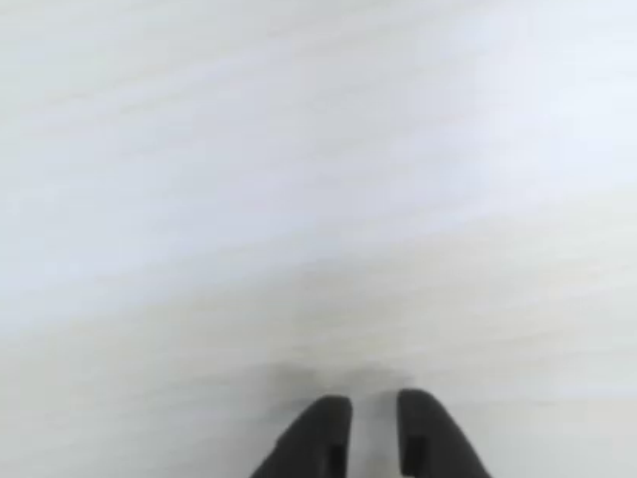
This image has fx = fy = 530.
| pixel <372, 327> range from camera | 4.7 inches |
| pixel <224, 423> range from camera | 4.8 inches |
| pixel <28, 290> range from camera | 5.0 inches |
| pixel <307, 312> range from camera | 4.8 inches |
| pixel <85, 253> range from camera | 4.9 inches |
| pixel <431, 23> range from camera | 4.7 inches |
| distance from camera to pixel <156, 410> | 4.9 inches |
